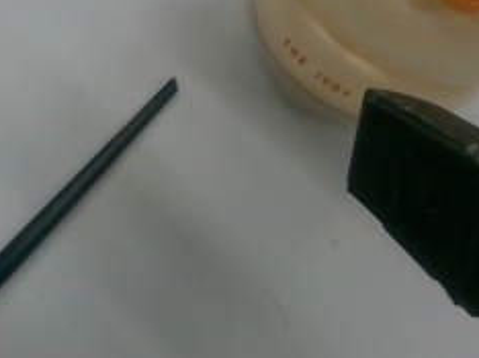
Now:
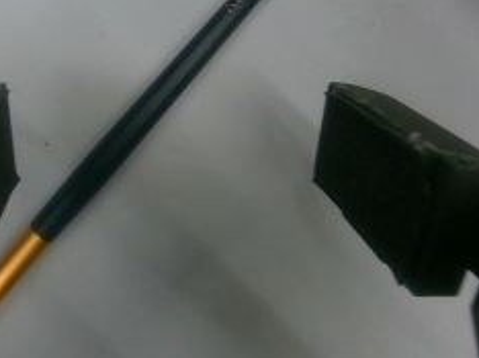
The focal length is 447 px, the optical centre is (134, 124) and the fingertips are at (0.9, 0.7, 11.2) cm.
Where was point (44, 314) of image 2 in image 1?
out of view
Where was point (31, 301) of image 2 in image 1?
out of view
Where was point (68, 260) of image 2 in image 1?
out of view
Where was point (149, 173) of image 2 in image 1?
[61, 256]
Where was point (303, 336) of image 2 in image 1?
out of view
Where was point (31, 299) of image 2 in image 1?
out of view
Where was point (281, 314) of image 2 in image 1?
out of view
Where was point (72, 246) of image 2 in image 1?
out of view
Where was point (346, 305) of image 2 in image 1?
out of view
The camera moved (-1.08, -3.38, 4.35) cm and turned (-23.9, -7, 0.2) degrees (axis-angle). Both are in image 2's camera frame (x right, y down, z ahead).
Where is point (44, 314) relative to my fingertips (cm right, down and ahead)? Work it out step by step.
In image 1: out of view, so can't triangulate
Depth ≈ 11.8 cm
Right of the camera = (x - centre x) · depth / focal length = (44 - 134) · 11.8 / 447 = -2.4 cm
Down from the camera = (y - centre y) · depth / focal length = (314 - 124) · 11.8 / 447 = 5.0 cm
From the fingertips = (right, down, depth) - fingertips = (-2.4, 5.0, 11.8) - (0.9, 0.7, 11.2) = (-3.3, 4.3, 0.6) cm
Between the fingers? no
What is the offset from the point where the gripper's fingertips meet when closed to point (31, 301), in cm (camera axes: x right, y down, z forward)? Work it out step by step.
In image 1: out of view, so can't triangulate
Depth ≈ 11.8 cm
Right of the camera = (x - centre x) · depth / focal length = (31 - 134) · 11.8 / 447 = -2.7 cm
Down from the camera = (y - centre y) · depth / focal length = (301 - 124) · 11.8 / 447 = 4.7 cm
From the fingertips = (right, down, depth) - fingertips = (-2.7, 4.7, 11.8) - (0.9, 0.7, 11.2) = (-3.6, 4.0, 0.6) cm
Between the fingers? no
